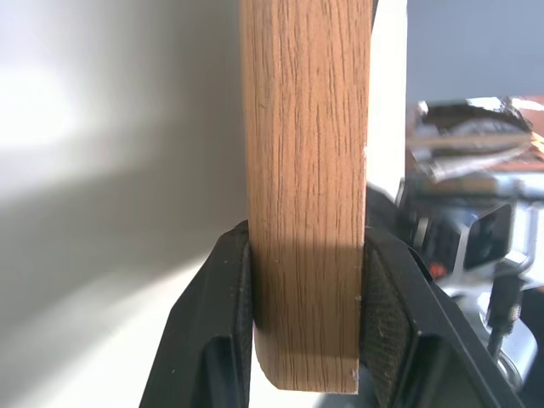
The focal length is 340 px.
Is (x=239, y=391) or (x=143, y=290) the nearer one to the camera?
(x=239, y=391)

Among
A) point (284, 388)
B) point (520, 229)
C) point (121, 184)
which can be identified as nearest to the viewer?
point (284, 388)

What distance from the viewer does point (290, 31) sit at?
69mm

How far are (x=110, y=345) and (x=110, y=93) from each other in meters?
0.089

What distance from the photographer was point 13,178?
3.50 inches

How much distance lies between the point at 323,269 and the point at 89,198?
7.9cm

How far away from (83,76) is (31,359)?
3.40 inches

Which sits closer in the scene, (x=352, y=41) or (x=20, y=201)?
(x=352, y=41)

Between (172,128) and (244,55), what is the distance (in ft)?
0.224

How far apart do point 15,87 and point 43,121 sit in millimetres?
10

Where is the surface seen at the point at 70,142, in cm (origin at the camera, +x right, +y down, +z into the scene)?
(-6.0, -1.9, 10.1)

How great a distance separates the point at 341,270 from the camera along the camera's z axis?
2.99 inches

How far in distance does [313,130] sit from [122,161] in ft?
0.249

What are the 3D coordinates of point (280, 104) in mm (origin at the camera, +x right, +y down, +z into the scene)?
(2, -22, 72)

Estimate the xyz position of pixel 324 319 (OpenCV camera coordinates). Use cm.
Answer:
(1.3, 2.7, 7.8)

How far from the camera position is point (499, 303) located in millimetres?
195

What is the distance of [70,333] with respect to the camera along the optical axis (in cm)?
10.7

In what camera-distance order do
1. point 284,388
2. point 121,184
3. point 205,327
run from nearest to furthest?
point 205,327, point 284,388, point 121,184

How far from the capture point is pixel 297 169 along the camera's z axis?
74 millimetres

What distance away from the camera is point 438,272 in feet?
0.718

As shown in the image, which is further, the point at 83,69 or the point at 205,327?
the point at 83,69

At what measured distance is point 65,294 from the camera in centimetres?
10.4

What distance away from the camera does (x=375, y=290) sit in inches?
2.83
